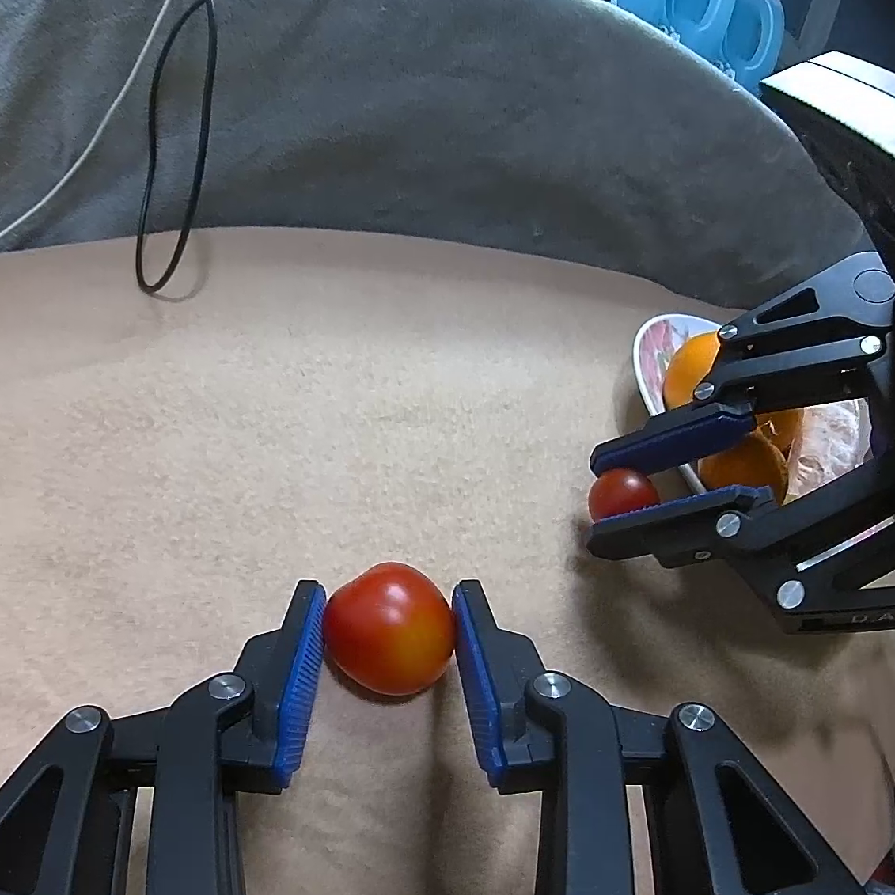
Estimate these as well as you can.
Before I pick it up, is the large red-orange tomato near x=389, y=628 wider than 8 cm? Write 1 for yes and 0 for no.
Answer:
0
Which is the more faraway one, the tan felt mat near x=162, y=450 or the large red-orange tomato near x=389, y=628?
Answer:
the tan felt mat
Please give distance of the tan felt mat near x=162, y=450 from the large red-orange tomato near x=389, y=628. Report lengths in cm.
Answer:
approx. 9.8 cm
